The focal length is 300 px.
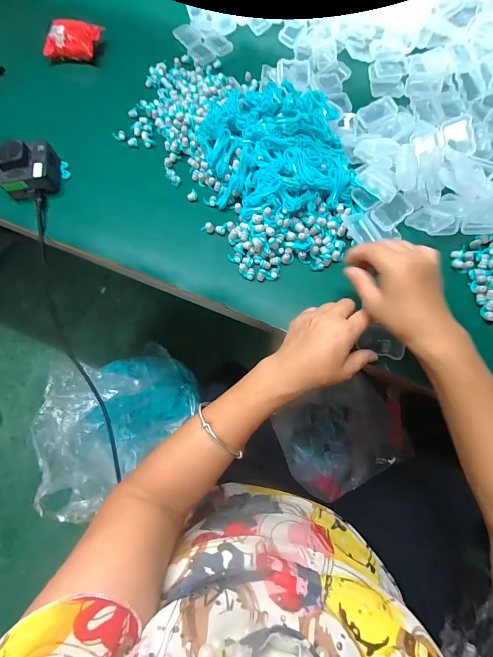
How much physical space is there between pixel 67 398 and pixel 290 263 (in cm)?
55.2

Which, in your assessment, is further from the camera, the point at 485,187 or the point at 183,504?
the point at 485,187

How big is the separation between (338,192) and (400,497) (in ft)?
1.568

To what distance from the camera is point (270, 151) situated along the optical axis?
399mm

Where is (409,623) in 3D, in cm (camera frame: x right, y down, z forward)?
(13.3, 24.1, 24.3)

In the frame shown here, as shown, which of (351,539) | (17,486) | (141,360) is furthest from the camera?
(17,486)

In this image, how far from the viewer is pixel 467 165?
421 millimetres

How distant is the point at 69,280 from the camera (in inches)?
47.93

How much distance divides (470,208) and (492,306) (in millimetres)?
137

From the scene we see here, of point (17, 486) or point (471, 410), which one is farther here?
point (17, 486)

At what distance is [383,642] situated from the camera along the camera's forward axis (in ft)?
0.710

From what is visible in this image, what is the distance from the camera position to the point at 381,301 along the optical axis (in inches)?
11.46

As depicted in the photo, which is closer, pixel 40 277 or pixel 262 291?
pixel 262 291

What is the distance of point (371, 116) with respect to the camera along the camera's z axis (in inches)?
18.83

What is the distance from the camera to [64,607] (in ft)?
0.597

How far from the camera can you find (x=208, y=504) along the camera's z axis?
40.3cm

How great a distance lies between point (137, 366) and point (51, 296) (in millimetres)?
599

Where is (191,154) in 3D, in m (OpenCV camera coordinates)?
(-0.086, -0.274, 0.468)

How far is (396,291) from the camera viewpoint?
10.99 inches

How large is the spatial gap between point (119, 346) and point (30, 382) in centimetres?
35.7

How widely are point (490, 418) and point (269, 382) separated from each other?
0.191 m

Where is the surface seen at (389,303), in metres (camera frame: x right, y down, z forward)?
(0.137, -0.024, 0.285)

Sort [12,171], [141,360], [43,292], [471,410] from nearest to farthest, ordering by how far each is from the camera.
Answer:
[471,410]
[12,171]
[141,360]
[43,292]
